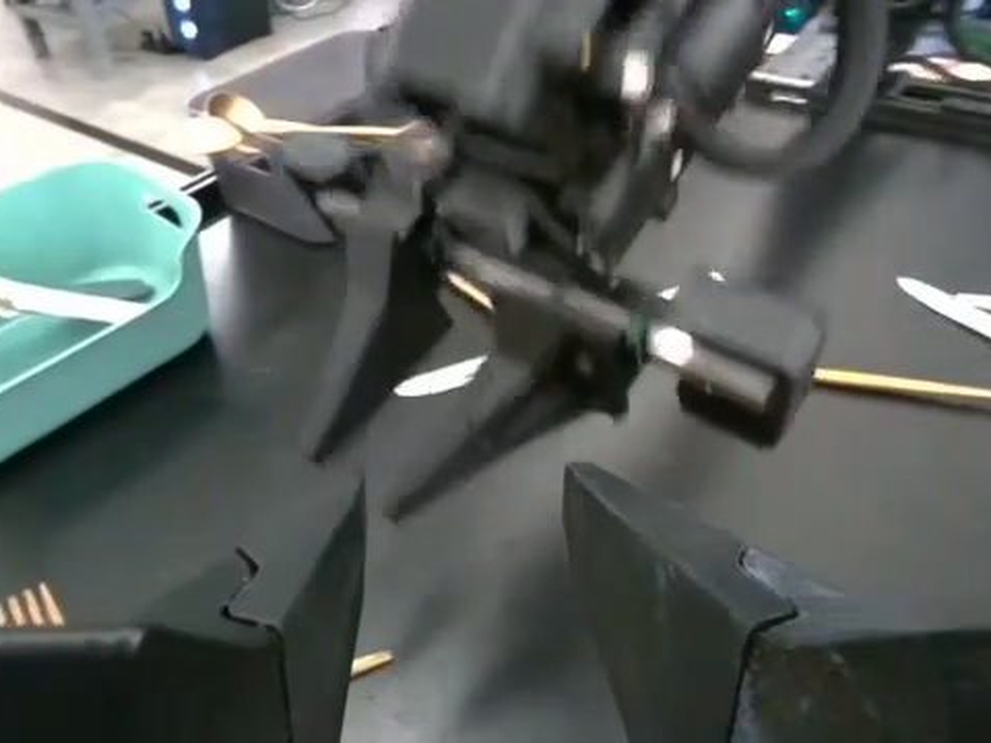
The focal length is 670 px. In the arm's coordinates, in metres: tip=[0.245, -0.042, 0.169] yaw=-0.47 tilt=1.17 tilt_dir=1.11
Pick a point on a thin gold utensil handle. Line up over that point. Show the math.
Thin gold utensil handle: at (837, 378)
Spot straight below the gripper: below the picture
Error right in the picture ≈ 0.221 m
Error up in the picture ≈ 0.199 m
Picture right, in the arm's axes = (cos(yaw), sin(yaw)) = (cos(-0.47), sin(-0.47)) = (0.892, -0.453)
Picture up, in the arm's axes = (-sin(yaw), cos(yaw)) = (0.453, 0.892)
Move = error right × picture right + error up × picture up = 0.221 × (0.892, -0.453) + 0.199 × (0.453, 0.892) = (0.287, 0.077) m
New position = tip + move = (0.245, -0.042) + (0.287, 0.077) = (0.532, 0.035) m
Length of the move = √(0.287² + 0.077²) = 0.297 m
Lined up before the move (within 0.02 m)? 0.297 ≥ 0.02, so no
